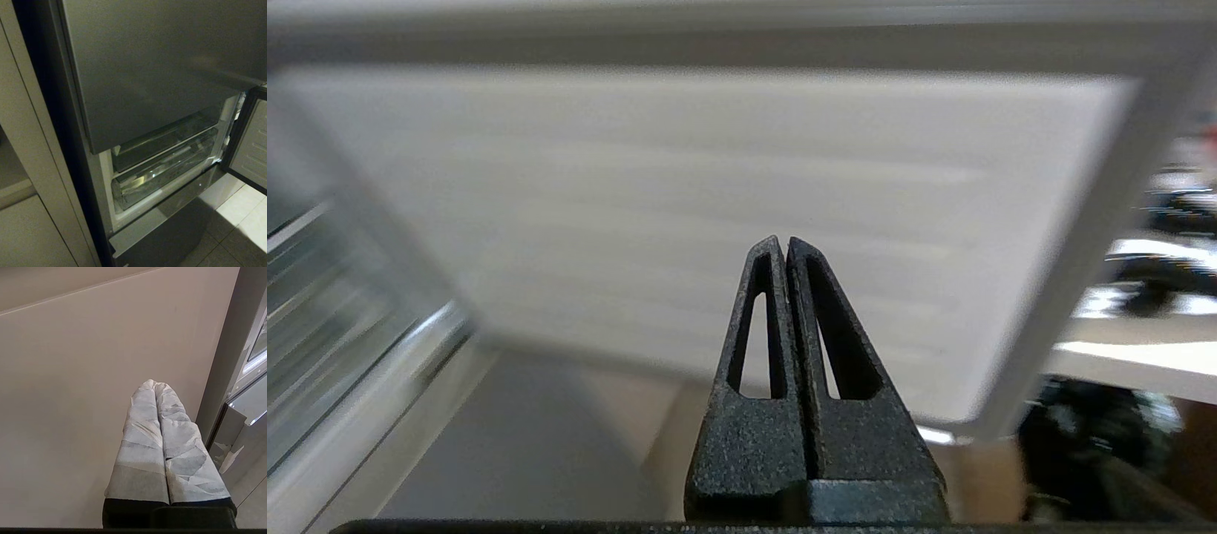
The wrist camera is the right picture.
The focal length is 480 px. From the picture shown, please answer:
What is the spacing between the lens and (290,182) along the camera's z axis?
0.424m

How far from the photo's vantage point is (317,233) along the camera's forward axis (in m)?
0.446

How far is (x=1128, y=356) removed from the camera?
386 mm

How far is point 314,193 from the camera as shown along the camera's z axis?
1.459ft

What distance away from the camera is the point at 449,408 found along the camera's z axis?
1.804 ft

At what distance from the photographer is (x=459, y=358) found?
0.565m

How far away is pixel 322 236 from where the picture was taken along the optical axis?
45.0 cm

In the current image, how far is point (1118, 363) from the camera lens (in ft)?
1.280
